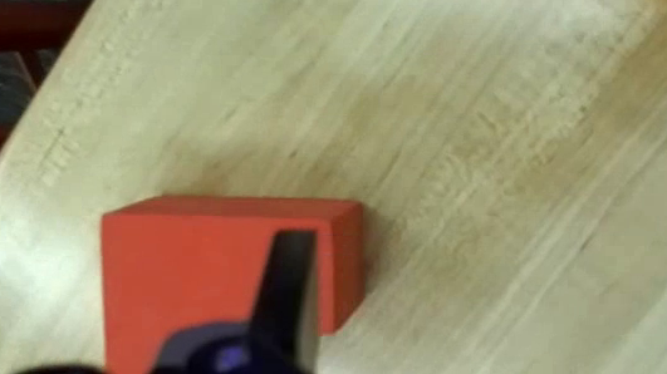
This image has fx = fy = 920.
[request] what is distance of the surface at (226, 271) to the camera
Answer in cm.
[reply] 27.3
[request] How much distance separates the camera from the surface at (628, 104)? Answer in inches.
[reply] 10.5
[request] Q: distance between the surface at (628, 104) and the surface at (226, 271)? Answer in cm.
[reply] 12.8
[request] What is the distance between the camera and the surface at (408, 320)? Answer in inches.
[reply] 11.7
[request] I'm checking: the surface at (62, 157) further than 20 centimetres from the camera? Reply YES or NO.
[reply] YES
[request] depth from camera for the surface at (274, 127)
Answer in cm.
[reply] 30.0
